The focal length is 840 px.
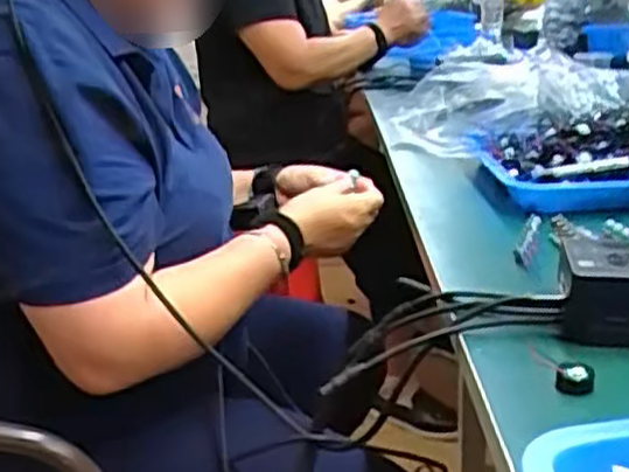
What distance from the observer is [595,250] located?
0.549 m

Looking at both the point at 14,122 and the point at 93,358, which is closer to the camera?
the point at 14,122

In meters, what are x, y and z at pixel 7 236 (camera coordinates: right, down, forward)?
(-0.257, 0.000, 0.714)

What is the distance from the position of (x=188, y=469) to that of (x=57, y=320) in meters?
0.214

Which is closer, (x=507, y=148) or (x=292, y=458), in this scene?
(x=292, y=458)

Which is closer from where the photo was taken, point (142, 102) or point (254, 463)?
point (254, 463)

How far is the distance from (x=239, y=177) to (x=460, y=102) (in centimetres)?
34.2

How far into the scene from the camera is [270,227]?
0.855 m

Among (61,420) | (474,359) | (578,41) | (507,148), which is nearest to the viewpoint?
(474,359)

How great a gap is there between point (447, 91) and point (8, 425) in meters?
0.751

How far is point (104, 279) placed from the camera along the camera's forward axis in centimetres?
72.4

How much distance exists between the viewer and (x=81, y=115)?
67.9cm

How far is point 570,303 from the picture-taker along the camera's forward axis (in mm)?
541

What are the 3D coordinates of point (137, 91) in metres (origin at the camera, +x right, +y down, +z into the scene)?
(-0.163, -0.133, 0.783)

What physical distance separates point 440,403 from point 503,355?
4.390ft

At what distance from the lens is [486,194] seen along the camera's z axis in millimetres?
1055

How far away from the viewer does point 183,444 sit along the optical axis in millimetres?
817

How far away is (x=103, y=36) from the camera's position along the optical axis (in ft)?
2.395

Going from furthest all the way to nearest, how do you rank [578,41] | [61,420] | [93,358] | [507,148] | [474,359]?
[578,41] → [507,148] → [61,420] → [93,358] → [474,359]

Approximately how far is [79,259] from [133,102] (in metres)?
0.147

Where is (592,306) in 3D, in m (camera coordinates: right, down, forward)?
(0.178, 0.045, 0.537)

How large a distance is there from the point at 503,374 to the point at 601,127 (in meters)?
0.432

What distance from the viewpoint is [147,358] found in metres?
0.725
